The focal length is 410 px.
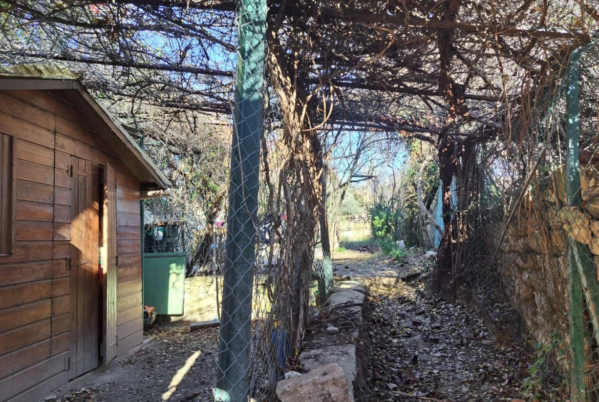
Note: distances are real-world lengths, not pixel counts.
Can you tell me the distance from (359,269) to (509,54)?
8.41 metres

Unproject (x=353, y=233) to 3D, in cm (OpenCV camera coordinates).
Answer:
(300, 184, 2317)

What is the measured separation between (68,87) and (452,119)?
5.11m

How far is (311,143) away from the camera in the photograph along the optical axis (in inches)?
173

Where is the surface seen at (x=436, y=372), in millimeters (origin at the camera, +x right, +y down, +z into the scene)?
(1538, 1914, 4621)

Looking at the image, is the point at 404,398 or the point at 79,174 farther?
the point at 79,174

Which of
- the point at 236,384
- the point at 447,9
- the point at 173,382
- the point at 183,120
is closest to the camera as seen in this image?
the point at 236,384

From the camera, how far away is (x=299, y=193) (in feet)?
12.4

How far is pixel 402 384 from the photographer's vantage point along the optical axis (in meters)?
4.25

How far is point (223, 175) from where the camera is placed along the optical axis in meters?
9.99

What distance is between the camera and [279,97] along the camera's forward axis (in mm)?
3158

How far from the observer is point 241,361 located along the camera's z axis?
7.63 feet

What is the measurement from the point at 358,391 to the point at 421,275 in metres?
6.46

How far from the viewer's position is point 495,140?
5.62 meters

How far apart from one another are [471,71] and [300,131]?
282 centimetres

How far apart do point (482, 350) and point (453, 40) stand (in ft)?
12.0

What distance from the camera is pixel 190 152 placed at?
31.4 ft

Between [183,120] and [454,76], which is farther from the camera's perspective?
[183,120]

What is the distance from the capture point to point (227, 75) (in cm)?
552

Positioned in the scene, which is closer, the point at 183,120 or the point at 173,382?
the point at 173,382

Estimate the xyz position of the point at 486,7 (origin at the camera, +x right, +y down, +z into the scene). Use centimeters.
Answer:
(180, -186, 398)

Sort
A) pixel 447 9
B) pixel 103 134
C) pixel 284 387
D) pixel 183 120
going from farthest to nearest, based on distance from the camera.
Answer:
pixel 183 120, pixel 103 134, pixel 447 9, pixel 284 387

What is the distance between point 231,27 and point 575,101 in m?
2.90
